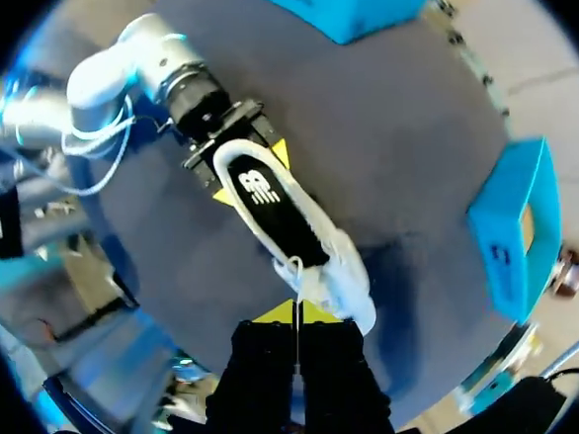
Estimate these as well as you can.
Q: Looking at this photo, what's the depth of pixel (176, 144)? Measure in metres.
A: 0.304
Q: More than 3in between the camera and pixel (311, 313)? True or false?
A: True
